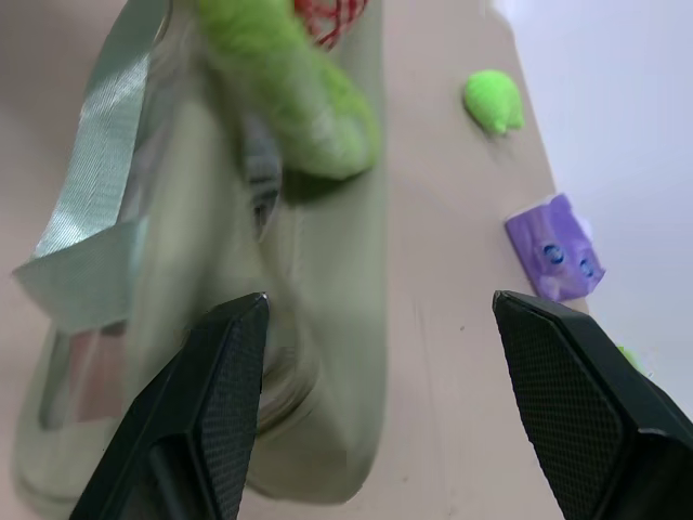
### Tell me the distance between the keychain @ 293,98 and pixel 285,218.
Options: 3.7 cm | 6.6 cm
3.7 cm

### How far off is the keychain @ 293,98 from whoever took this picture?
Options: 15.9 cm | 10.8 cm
10.8 cm

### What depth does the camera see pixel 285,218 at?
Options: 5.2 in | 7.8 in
5.2 in

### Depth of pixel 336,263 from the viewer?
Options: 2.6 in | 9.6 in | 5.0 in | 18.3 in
5.0 in

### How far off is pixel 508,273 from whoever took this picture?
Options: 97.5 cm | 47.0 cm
47.0 cm

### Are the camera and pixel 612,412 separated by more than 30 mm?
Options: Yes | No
Yes

